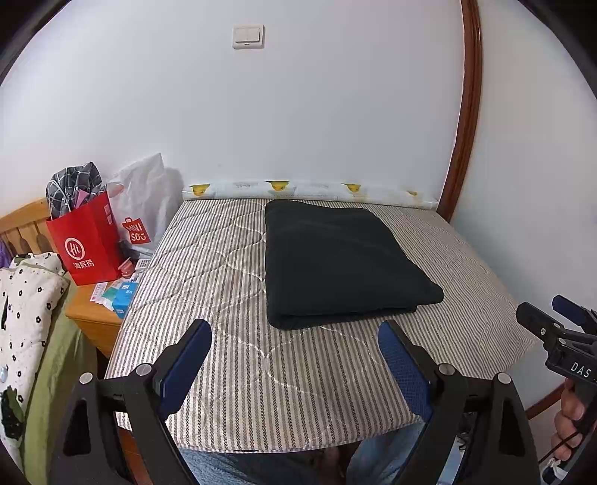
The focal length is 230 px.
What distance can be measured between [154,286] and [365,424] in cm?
40.5

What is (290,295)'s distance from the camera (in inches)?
12.10

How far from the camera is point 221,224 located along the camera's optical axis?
1.790ft

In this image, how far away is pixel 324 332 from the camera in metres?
0.324

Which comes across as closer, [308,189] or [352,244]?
[352,244]

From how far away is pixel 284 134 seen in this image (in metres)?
0.614

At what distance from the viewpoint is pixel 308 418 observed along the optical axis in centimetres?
22.3

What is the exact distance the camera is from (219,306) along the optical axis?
1.147 feet

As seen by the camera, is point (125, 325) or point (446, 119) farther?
point (446, 119)

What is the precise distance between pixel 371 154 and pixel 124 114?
0.829m

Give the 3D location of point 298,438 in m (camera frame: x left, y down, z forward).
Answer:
(-0.004, 0.205, 0.201)

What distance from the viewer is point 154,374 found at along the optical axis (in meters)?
0.066

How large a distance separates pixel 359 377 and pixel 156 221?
66.7 cm

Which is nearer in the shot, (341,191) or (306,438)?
(306,438)

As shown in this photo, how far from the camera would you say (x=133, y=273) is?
1.937ft

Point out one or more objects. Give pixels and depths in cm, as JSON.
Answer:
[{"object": "striped table", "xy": [261, 391], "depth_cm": 24.6}, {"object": "folded black garment", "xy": [335, 261], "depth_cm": 35.7}]

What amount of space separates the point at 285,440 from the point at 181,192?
72.2 centimetres

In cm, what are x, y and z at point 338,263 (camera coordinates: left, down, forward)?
(-6.8, 0.9, 35.2)
